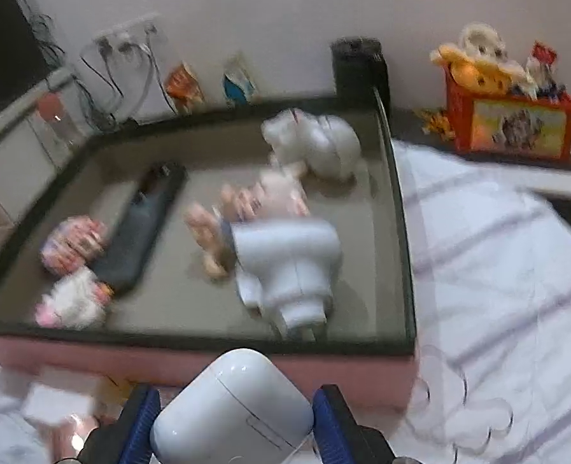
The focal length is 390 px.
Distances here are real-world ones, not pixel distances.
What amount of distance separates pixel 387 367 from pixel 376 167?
7.88 inches

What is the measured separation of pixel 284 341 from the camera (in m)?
0.146

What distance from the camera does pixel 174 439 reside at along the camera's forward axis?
85mm

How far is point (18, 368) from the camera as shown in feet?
0.689

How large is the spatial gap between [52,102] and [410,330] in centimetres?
110.2

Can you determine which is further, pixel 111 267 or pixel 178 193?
pixel 178 193

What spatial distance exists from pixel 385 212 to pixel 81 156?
0.279 m

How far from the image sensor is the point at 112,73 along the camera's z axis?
111.2cm

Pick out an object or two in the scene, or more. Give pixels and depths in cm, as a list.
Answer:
- pink box (358, 379): 15.1 cm
- white earbud case (232, 421): 8.7 cm
- rose-gold cup (73, 433): 14.1 cm
- white charger (57, 401): 17.5 cm
- orange toy box (509, 121): 78.6 cm
- white camera-like toy (293, 268): 18.8 cm

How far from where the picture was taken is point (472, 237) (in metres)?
0.240

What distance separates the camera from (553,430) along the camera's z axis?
0.457 feet

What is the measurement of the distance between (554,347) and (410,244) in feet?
0.367

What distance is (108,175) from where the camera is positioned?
374mm

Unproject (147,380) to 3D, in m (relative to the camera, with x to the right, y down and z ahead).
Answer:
(-0.070, 0.075, 0.181)

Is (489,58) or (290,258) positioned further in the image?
(489,58)

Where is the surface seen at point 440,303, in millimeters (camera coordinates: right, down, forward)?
(89, 37, 207)

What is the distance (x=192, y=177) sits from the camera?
1.134 ft

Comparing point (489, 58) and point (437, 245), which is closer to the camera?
point (437, 245)
